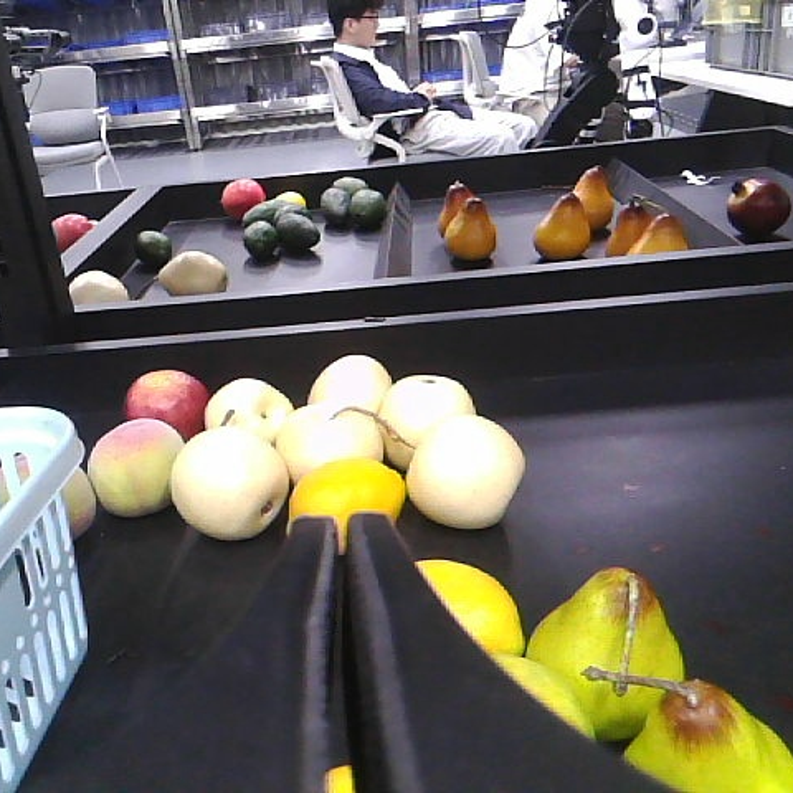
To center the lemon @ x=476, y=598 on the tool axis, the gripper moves 7.8 cm right and 20.0 cm down.
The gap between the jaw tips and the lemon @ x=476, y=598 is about 34.0 cm.
